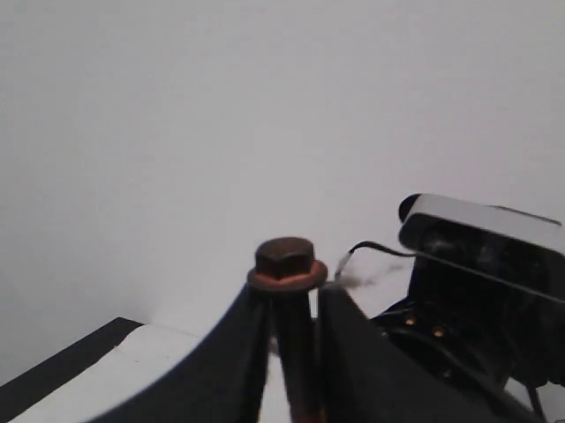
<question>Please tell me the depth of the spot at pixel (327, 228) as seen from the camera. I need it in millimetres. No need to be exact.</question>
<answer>Approx. 635 millimeters.</answer>
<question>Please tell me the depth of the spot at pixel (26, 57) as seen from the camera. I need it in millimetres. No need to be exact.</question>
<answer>Approx. 712 millimeters.</answer>
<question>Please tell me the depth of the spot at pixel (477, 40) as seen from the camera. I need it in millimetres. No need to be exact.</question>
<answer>Approx. 502 millimeters.</answer>
